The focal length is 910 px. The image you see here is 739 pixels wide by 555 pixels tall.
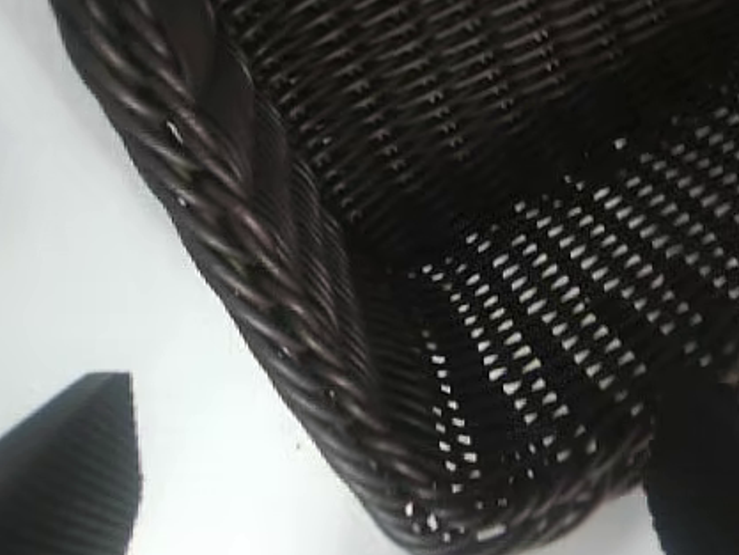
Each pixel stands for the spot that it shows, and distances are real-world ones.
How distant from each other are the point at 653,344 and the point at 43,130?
0.635 feet

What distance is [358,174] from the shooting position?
315mm

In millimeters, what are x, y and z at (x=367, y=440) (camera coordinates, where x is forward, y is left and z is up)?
(226, 0, -40)

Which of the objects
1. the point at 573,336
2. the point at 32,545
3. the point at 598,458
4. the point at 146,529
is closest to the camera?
the point at 32,545

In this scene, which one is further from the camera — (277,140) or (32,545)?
(277,140)

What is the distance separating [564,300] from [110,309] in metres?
0.15

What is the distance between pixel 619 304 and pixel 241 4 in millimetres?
153

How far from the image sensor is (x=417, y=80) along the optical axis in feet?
1.01

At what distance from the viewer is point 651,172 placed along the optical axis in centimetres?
33.0

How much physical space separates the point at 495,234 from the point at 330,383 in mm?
140

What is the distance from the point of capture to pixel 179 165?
0.620ft

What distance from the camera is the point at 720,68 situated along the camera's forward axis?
340 millimetres

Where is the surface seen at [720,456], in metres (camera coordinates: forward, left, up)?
(0.103, -0.039, -0.020)

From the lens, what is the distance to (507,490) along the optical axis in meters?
0.25

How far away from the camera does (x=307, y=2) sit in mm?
287

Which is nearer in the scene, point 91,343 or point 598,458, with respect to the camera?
point 598,458

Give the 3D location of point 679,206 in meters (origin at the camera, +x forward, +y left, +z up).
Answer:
(0.318, -0.109, 0.025)

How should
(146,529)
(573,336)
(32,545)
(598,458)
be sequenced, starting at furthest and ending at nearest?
(146,529)
(573,336)
(598,458)
(32,545)

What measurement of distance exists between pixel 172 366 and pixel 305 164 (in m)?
0.08

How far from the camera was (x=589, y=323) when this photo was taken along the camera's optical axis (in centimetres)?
29.5

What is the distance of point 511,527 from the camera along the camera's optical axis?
24.4 centimetres

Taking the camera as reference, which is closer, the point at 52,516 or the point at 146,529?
the point at 52,516

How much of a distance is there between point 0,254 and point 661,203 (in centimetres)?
22.0
